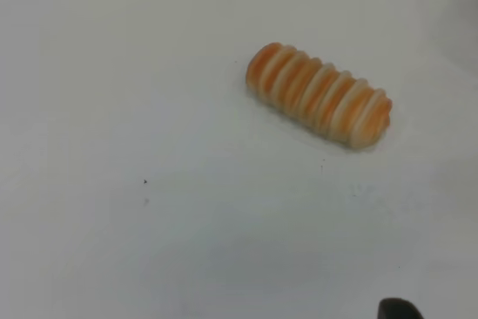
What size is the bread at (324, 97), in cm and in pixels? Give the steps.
Physical size ≈ 14.5 cm
Opposite edges: (251, 61), (385, 128)
Size in pixels = √((385 - 251)² + (128 - 61)²) = 150 px
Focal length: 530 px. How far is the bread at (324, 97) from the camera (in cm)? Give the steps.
Depth = focal length · physical size / size in pixels = 530 · 14.5 / 150 = 51.2 cm
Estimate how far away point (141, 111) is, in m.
0.546
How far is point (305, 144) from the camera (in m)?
0.517
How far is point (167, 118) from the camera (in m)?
0.540
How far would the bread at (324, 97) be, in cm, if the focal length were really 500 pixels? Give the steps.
Depth = focal length · physical size / size in pixels = 500 · 14.5 / 150 = 48.3 cm
